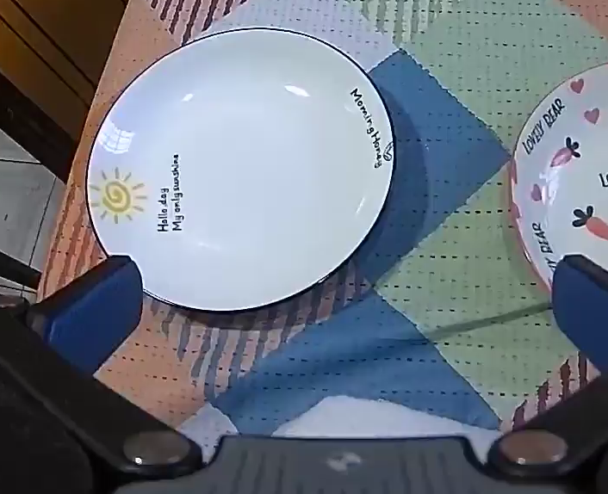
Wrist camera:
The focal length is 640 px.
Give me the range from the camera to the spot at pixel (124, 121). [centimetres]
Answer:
Approx. 42.5 cm.
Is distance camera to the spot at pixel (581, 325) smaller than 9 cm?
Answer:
No.
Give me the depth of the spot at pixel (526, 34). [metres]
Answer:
Approx. 0.427 m.
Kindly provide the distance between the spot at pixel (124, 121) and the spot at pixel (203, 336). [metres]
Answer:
Approx. 0.157 m.
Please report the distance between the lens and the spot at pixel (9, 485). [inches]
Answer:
Approx. 2.3 in.
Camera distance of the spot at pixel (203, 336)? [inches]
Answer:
Approx. 15.1 in.
